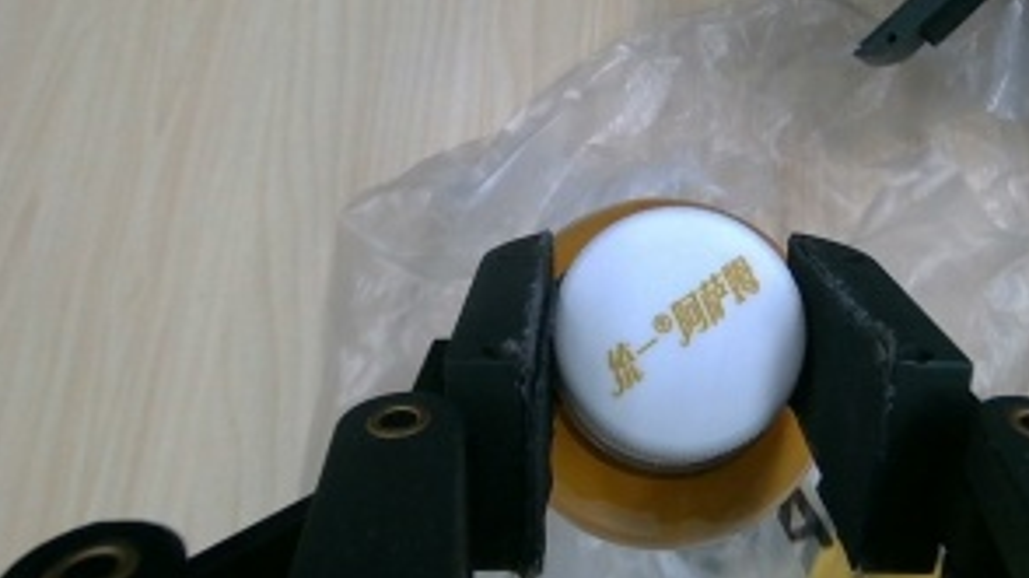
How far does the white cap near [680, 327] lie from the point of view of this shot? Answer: roughly 8.6 cm
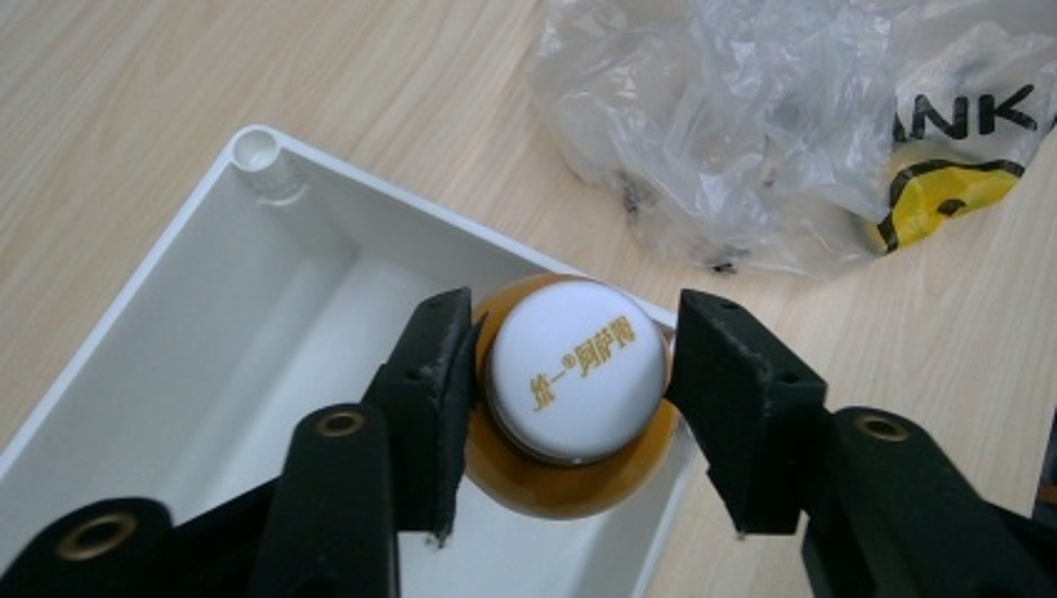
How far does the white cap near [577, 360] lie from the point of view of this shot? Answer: roughly 8.8 cm
